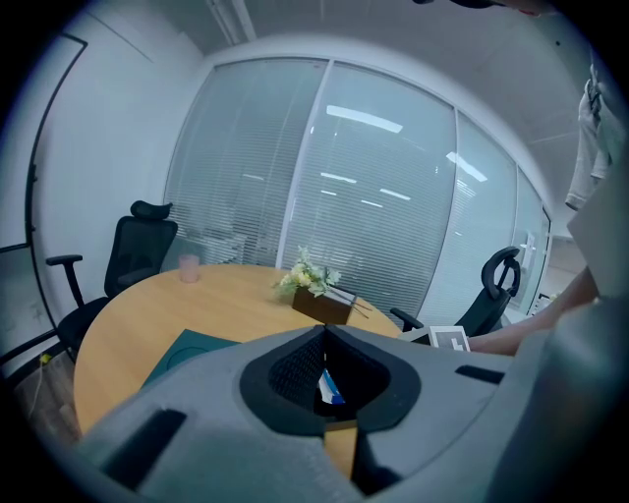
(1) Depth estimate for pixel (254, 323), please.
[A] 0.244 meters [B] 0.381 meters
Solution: B
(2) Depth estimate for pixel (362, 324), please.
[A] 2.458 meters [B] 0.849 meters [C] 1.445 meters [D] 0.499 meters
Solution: D
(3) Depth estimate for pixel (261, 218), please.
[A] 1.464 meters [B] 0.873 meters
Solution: B
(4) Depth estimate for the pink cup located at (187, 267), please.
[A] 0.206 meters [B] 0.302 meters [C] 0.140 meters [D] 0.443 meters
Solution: D
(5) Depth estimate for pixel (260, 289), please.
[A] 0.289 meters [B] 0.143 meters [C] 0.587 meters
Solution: C
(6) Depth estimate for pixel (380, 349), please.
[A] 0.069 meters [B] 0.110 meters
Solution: A
